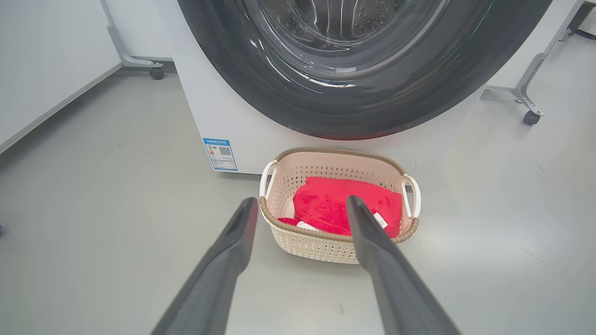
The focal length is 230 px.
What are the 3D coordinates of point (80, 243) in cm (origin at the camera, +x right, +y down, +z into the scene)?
(-43.0, 12.7, 42.3)

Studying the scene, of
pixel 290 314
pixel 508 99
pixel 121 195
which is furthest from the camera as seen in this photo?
pixel 508 99

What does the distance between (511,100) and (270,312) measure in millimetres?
1395

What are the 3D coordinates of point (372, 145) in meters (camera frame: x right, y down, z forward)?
(0.162, -0.074, 0.510)

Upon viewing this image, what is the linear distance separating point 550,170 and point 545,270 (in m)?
0.516

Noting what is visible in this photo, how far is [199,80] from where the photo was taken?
0.470 m

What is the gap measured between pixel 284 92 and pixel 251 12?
140 millimetres

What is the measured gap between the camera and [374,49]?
39.9 centimetres

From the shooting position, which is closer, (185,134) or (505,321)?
(505,321)

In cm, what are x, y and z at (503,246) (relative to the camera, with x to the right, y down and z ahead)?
(52.9, 17.9, 57.4)

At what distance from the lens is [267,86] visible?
430mm

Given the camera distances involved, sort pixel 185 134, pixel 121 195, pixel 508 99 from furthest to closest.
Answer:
pixel 508 99 > pixel 185 134 > pixel 121 195

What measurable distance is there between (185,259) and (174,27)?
1.447ft

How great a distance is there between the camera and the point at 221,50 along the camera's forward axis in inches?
15.37

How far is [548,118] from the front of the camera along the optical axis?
100.8 cm

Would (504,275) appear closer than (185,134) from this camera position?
Yes

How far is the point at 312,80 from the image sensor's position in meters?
0.422

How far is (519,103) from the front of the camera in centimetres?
107.2

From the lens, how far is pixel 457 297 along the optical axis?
1.517 feet

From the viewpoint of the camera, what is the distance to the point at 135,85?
0.906 m

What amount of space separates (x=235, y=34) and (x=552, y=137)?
1.323m

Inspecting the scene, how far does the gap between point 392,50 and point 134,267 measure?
61.0 centimetres
